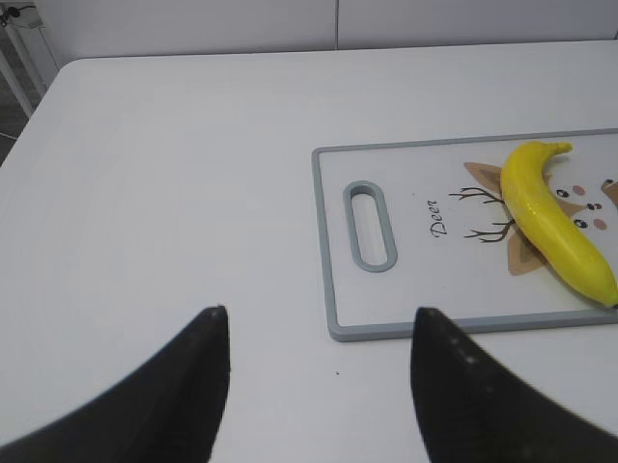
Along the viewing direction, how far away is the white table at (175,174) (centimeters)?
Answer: It's 51.2 centimeters away.
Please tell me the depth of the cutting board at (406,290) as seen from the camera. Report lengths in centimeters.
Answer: Estimated at 40.2 centimeters.
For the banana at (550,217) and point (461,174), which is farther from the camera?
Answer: Point (461,174) is deeper.
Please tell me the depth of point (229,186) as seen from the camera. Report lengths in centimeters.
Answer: About 49.6 centimeters from the camera.
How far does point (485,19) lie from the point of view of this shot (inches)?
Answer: It's roughly 25.8 inches from the lens.
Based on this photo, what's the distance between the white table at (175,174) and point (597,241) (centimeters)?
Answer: Best guess: 41.7 centimeters.
